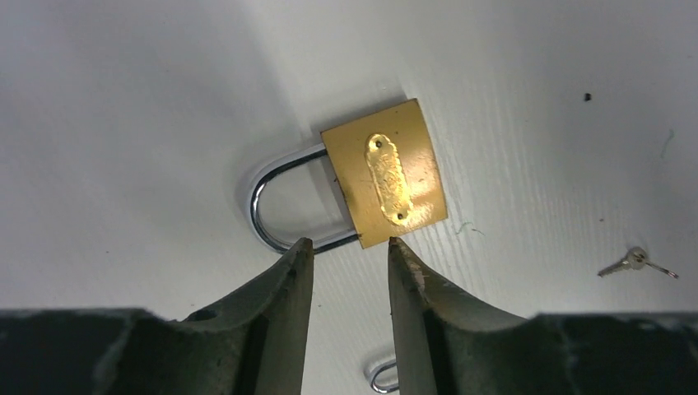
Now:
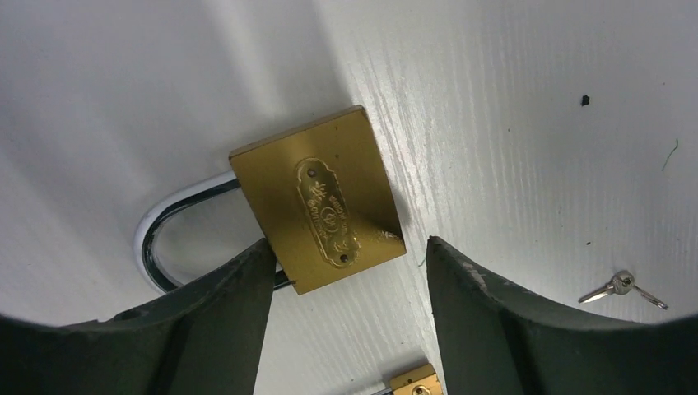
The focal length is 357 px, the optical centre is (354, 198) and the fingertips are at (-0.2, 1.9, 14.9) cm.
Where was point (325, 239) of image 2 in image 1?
[386, 199]
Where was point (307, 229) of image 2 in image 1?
[373, 189]
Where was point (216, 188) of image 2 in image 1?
[310, 155]
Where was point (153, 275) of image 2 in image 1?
[258, 230]
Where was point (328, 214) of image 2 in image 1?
[389, 178]
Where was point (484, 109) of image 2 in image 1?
[506, 105]
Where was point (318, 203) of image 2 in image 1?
[382, 169]
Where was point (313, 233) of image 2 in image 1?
[377, 192]
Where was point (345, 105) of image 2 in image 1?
[401, 99]
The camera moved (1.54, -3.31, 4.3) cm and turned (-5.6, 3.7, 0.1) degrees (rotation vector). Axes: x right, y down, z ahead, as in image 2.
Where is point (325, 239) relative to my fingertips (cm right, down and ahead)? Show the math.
Match in image 1: (386, 199)
Lens distortion: small
With the camera's turn undone = (386, 199) rotated by (5.6, -3.7, -0.1) degrees = (363, 164)
Disparity in y = 164 − 239 = -75 px
Pixels from centre = 164 − 198 = -34 px
Depth = (focal length × move down − pixels from centre × move ahead) / disparity = (357 × (-3.31) − (-34) × 4.3) / (-75) = (-1181.67 − (-146.2)) / (-75) = -1035.47 / (-75) = 13.8 cm
Right of the camera = (x − centre x) × depth / focal length = (325 − 354) × 13.8 / 357 = -1.1 cm
Down from the camera = (y − centre y) × depth / focal length = (239 − 198) × 13.8 / 357 = 1.6 cm
From the fingertips = (right, down, depth) − fingertips = (-1.1, 1.6, 13.8) − (-0.2, 1.9, 14.9) = (-0.9, -0.3, -1.1) cm
If I closed now, would that point be between the fingertips? maybe
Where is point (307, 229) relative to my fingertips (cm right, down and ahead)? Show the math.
Match in image 1: (373, 189)
Lens distortion: small
With the camera's turn undone = (373, 189) rotated by (5.6, -3.7, -0.1) degrees = (350, 154)
Disparity in y = 154 − 229 = -75 px
Pixels from centre = 154 − 198 = -44 px
Depth = (focal length × move down − pixels from centre × move ahead) / disparity = (357 × (-3.31) − (-44) × 4.3) / (-75) = (-1181.67 − (-189.2)) / (-75) = -992.47 / (-75) = 13.2 cm
Right of the camera = (x − centre x) × depth / focal length = (307 − 354) × 13.2 / 357 = -1.7 cm
Down from the camera = (y − centre y) × depth / focal length = (229 − 198) × 13.2 / 357 = 1.1 cm
From the fingertips = (right, down, depth) − fingertips = (-1.7, 1.1, 13.2) − (-0.2, 1.9, 14.9) = (-1.5, -0.8, -1.7) cm
If I closed now, would that point be between the fingertips? maybe
